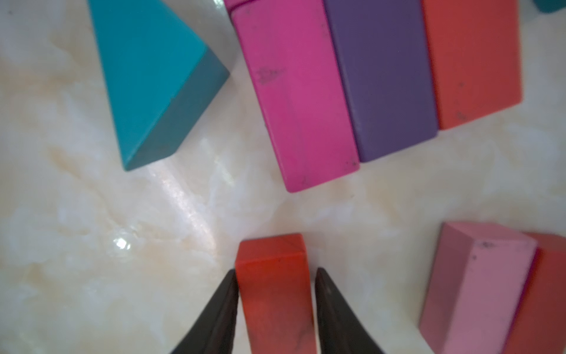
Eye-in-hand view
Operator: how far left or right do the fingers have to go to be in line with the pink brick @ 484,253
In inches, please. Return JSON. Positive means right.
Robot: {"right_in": 3.4}
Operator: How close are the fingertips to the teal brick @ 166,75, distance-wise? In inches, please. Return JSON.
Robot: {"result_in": 3.6}
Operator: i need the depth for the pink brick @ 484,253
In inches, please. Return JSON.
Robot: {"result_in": 3.3}
